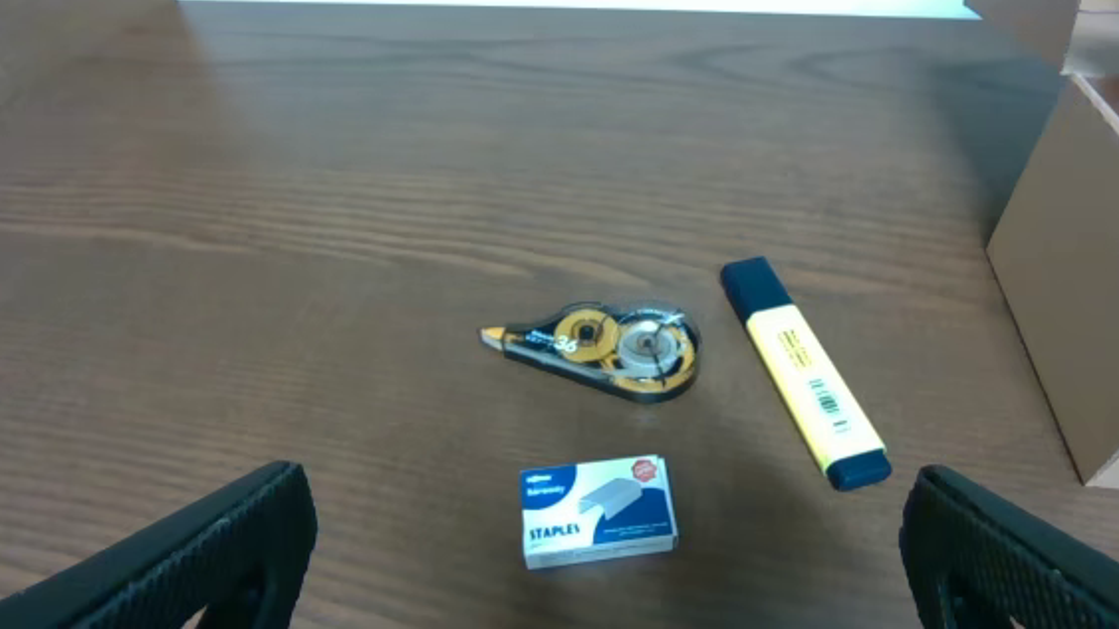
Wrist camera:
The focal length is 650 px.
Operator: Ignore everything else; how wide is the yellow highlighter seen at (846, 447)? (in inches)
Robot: It's about 1.0 in across.
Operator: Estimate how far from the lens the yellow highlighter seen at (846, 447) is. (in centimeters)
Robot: That's 23.9 cm.
